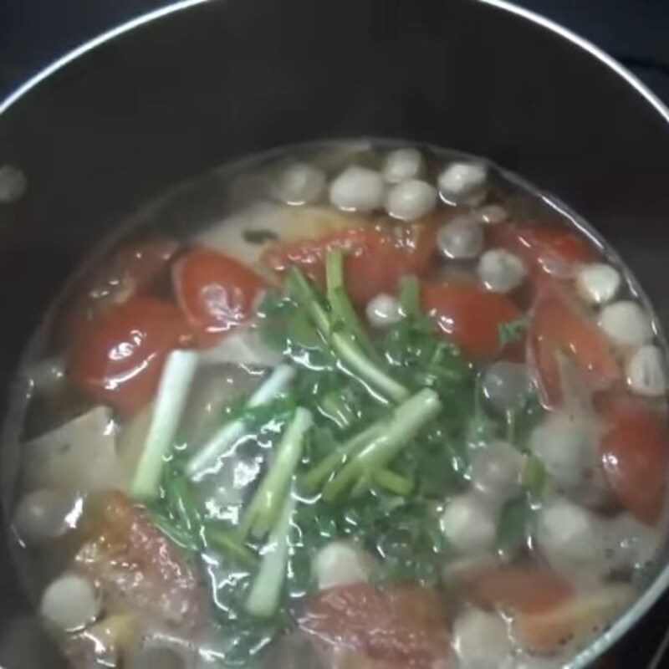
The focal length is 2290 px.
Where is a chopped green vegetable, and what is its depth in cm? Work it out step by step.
Position in the image: (344, 337)
Edges: (288, 270), (395, 400)
Size in the image = √((395 − 288)² + (400 − 270)²) = 168 px
Physical size ≈ 5.1 cm
Depth = focal length × physical size / size in the image = 2290 × 5.1 / 168 = 69.5 cm
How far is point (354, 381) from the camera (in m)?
0.686
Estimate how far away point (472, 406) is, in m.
0.678
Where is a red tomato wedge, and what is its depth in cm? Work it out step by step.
Position in the image: (361, 257)
Edges: (264, 262), (433, 250)
Size in the image = √((433 − 264)² + (262 − 250)²) = 169 px
Physical size ≈ 5.3 cm
Depth = focal length × physical size / size in the image = 2290 × 5.3 / 169 = 71.8 cm
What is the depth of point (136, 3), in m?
0.737
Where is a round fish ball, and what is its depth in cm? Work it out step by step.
Position in the image: (564, 447)
Edges: (552, 414), (577, 485)
Size in the image = √((577 − 552)² + (485 − 414)²) = 75 px
Physical size ≈ 2.2 cm
Depth = focal length × physical size / size in the image = 2290 × 2.2 / 75 = 67.2 cm
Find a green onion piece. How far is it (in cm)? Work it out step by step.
Position in the image: (163, 422)
Edges: (140, 499), (186, 350)
Size in the image = √((186 − 140)² + (499 − 350)²) = 156 px
Physical size ≈ 4.7 cm
Depth = focal length × physical size / size in the image = 2290 × 4.7 / 156 = 69.0 cm
